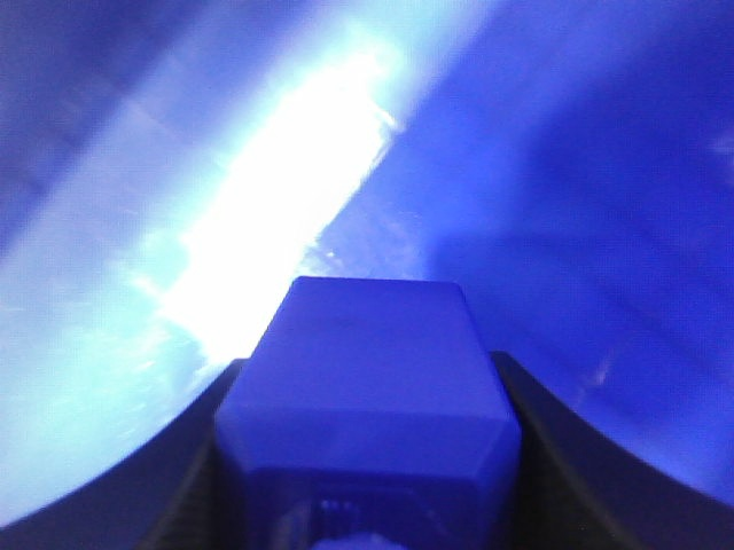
distance from camera to the surface at <216, 399>: 4 inches
distance between the surface at <447, 132> and the surface at <568, 448>: 7 inches
the surface at <351, 345> distance to camera: 4 inches
the surface at <459, 290> camera range: 6 inches
the surface at <198, 198>/the surface at <568, 448> farther from lens: the surface at <198, 198>
the surface at <459, 290>–the surface at <198, 198> distance: 5 inches
closer one (the surface at <282, 516>, the surface at <447, 132>): the surface at <282, 516>
Distance (the surface at <216, 399>, the surface at <351, 345>): 1 inch
